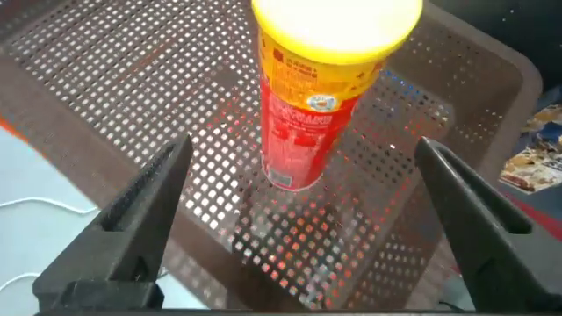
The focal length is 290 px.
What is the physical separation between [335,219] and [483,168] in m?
0.141

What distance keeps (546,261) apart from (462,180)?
0.035m

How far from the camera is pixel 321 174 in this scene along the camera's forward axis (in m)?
0.300

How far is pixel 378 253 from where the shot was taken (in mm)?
283

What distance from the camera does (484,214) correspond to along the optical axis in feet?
0.280

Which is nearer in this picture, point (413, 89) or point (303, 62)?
point (303, 62)

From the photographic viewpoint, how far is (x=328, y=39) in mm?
122

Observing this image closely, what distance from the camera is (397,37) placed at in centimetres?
11.9

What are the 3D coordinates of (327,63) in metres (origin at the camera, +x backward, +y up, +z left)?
(-0.127, 0.043, -0.021)

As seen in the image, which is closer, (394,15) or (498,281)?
(498,281)

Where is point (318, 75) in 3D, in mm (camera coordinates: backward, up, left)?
(-136, 40, -18)

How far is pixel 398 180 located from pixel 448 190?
0.221 metres

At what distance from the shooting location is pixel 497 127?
26.7cm

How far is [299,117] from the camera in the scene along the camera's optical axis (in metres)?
0.174

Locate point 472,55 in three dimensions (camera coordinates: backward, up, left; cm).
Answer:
(-31.0, 11.5, -21.0)

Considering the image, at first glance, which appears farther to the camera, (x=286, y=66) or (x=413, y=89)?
(x=413, y=89)

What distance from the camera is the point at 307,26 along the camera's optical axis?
0.124m

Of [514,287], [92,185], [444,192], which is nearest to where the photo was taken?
[514,287]

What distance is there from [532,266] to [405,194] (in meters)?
0.250

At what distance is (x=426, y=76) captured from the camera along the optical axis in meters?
0.345

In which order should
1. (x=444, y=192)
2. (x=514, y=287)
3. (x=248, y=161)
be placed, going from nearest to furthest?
(x=514, y=287), (x=444, y=192), (x=248, y=161)

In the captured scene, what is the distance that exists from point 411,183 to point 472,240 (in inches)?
9.33

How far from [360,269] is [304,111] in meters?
0.190
